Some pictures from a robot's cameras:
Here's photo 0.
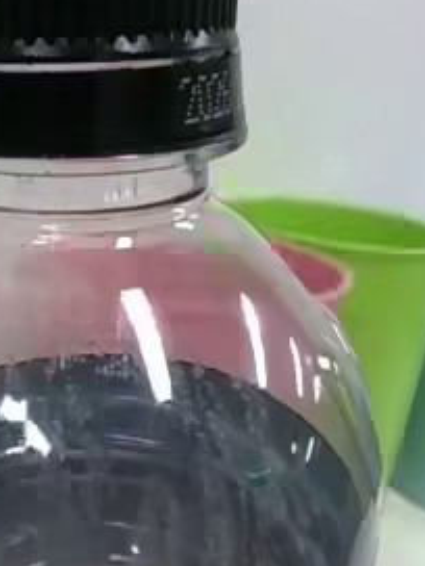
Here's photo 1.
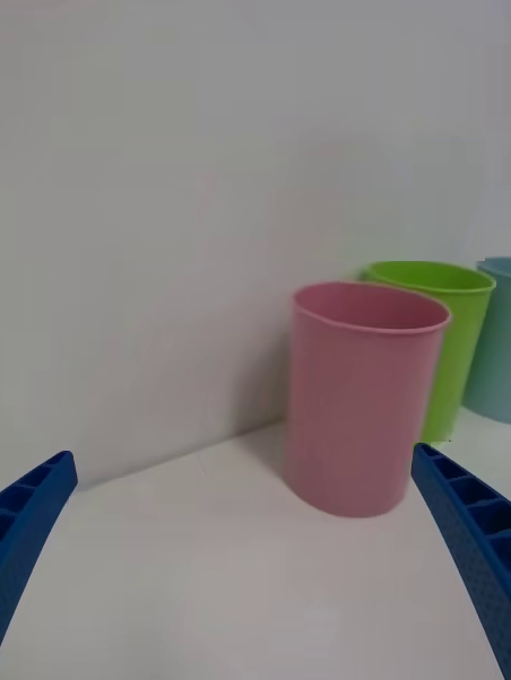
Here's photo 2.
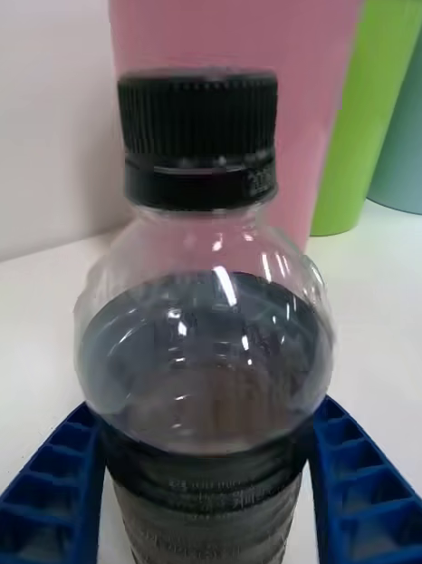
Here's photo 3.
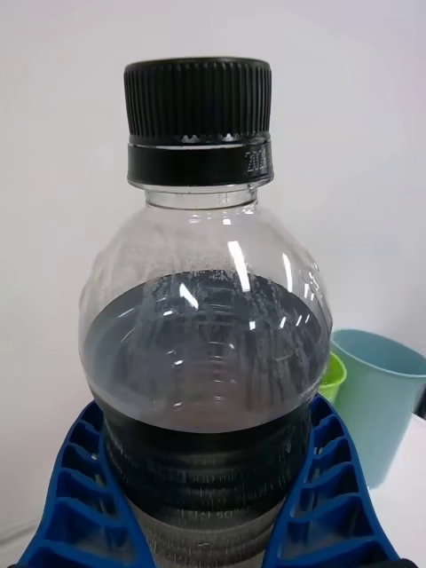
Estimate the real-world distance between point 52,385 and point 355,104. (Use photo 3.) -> About 56.5 centimeters.
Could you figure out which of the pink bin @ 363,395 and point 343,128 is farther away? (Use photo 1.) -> Point 343,128.
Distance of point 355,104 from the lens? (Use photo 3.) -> About 52.2 centimeters.
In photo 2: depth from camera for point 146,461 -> About 9.3 centimeters.
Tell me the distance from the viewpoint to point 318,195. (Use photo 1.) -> About 55.2 centimeters.
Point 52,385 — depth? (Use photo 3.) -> About 37.6 centimeters.
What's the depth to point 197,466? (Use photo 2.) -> About 9.0 centimeters.
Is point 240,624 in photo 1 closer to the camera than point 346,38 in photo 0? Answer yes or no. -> Yes.
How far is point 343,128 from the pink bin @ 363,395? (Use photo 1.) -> About 33.0 centimeters.
